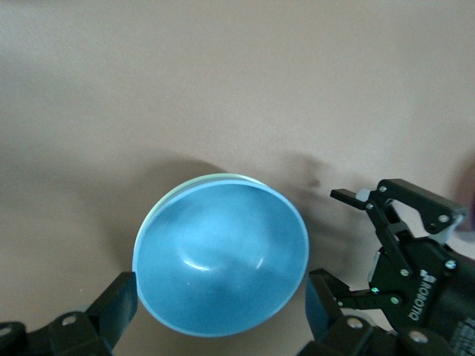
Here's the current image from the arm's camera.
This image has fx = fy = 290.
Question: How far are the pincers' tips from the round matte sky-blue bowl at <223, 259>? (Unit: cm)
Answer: ~10.4 centimetres

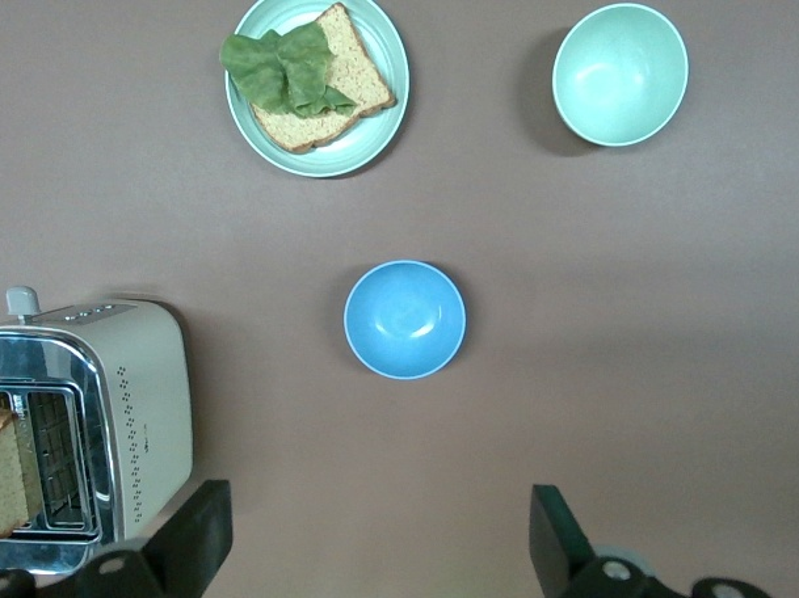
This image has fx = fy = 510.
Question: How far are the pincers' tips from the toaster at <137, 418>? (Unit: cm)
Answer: ~44.7 centimetres

